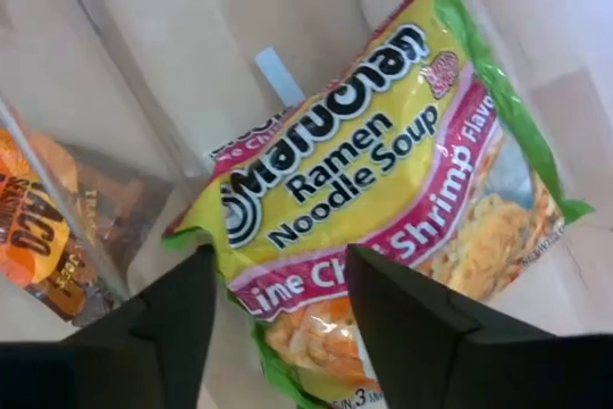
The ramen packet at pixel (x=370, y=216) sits 3.1 cm from the gripper's fingertips.
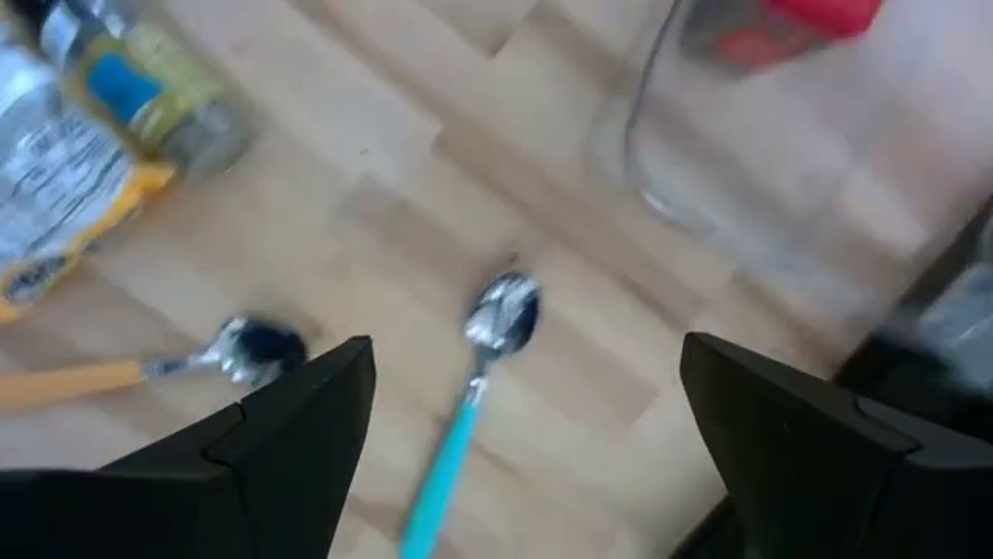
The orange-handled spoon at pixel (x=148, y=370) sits 26.8 cm from the gripper's fingertips.
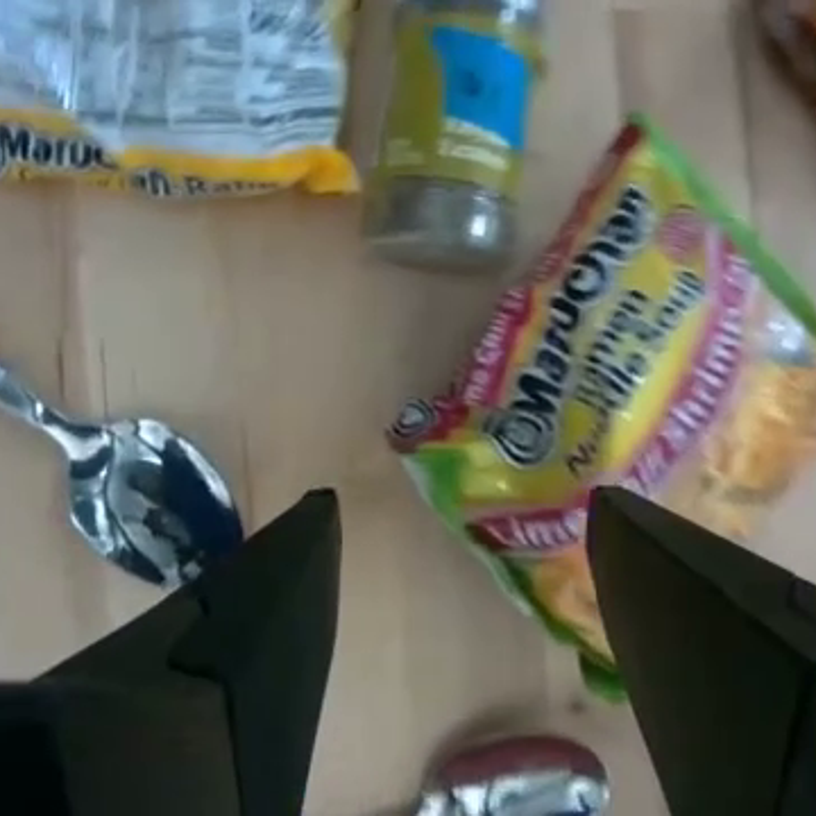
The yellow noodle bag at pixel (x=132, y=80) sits 15.8 cm from the gripper's fingertips.
